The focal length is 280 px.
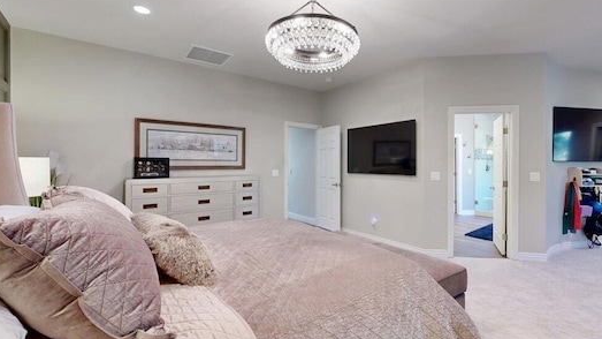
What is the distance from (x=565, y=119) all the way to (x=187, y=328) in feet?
17.1

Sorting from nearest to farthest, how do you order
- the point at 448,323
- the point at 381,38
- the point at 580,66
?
the point at 448,323, the point at 381,38, the point at 580,66

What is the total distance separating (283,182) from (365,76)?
2.30 m

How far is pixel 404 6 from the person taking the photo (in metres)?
2.49

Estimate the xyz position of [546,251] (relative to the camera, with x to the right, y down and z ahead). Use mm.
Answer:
(3212, 1074, 3419)

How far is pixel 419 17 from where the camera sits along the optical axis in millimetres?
2677

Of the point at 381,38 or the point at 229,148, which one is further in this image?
the point at 229,148

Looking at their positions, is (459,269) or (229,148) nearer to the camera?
(459,269)

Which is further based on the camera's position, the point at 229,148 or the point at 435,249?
the point at 229,148

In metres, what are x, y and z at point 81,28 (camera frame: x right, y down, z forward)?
(-2.34, -1.52, 3.22)

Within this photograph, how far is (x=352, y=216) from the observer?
500 cm

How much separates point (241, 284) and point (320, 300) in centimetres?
38

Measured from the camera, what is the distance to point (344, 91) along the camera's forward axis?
16.7 feet

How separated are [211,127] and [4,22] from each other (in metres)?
2.24

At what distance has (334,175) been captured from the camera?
5.24 m

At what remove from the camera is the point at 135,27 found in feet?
10.3

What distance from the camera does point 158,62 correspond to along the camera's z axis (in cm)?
400

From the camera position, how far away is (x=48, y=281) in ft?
2.45

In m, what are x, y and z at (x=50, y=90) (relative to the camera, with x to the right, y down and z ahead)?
(-2.80, -0.90, 3.43)

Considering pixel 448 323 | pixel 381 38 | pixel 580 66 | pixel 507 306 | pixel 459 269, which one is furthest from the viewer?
pixel 580 66

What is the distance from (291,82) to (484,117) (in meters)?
5.22

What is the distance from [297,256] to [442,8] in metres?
2.56

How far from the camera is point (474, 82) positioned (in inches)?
139
